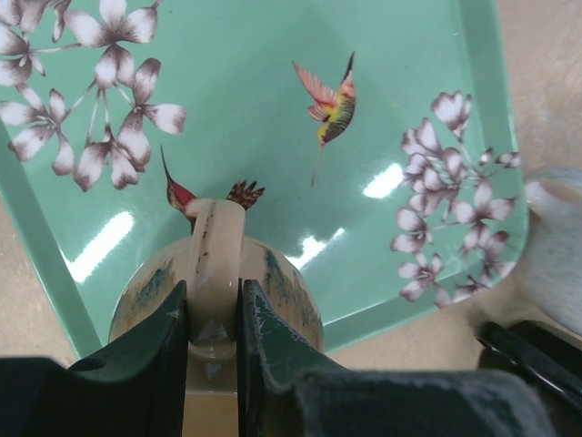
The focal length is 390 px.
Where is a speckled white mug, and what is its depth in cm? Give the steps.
Position in the image: (567, 273)
Opposite edges: (567, 167), (567, 328)
Size in pixels = 328 - 167 = 161 px
Actual size ≈ 10.4 cm
Depth = focal length × actual size / size in pixels = 390 × 10.4 / 161 = 25.2 cm
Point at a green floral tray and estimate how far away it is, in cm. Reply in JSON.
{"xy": [340, 105], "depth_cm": 24.4}
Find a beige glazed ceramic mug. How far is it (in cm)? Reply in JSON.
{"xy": [216, 259], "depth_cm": 12.3}
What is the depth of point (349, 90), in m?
0.243
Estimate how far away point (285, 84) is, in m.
0.236
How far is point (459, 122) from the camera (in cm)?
25.9
